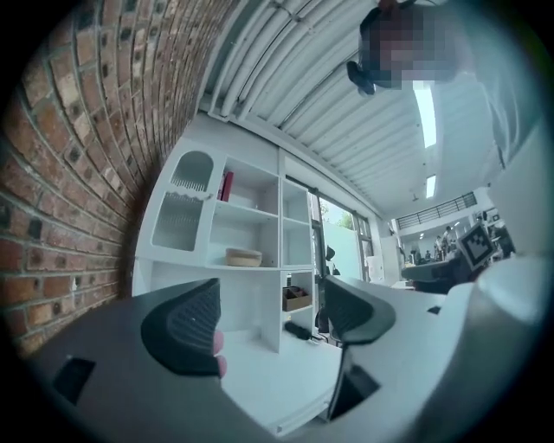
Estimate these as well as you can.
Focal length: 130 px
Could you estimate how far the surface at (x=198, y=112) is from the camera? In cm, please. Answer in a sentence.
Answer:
The surface at (x=198, y=112) sits 102.6 centimeters from the camera.
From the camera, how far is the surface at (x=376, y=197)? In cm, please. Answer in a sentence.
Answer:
The distance from the camera to the surface at (x=376, y=197) is 301.2 centimeters.
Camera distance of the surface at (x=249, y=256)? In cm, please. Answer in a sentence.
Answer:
The estimated depth of the surface at (x=249, y=256) from the camera is 69.6 centimeters.
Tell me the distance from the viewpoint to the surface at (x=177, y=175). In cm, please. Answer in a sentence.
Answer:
In camera coordinates, the surface at (x=177, y=175) has a depth of 53.7 centimeters.
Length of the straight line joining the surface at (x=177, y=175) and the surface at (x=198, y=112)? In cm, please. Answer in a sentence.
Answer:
The distance of the surface at (x=177, y=175) from the surface at (x=198, y=112) is about 107.9 centimeters.
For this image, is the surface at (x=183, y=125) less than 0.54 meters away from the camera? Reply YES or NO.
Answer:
NO
